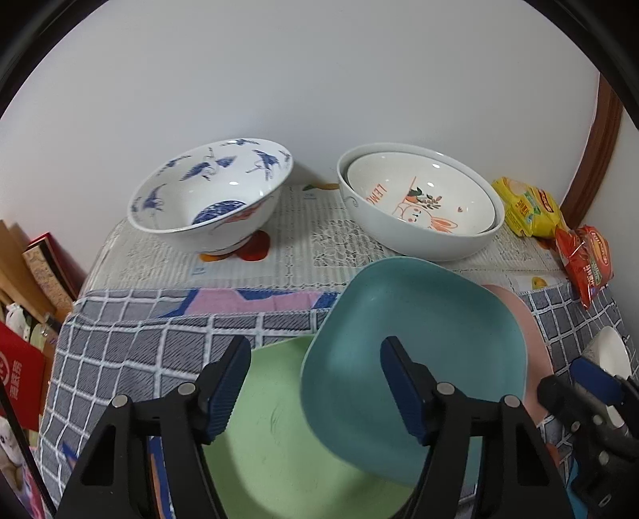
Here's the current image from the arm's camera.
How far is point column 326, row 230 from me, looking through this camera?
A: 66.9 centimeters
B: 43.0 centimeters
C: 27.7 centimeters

C: 27.7 centimeters

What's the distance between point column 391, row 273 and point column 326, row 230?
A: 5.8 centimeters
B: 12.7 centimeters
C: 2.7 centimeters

B: 12.7 centimeters

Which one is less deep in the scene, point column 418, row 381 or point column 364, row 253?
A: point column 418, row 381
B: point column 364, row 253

A: point column 418, row 381

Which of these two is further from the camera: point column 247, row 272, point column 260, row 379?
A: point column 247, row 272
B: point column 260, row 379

A: point column 247, row 272

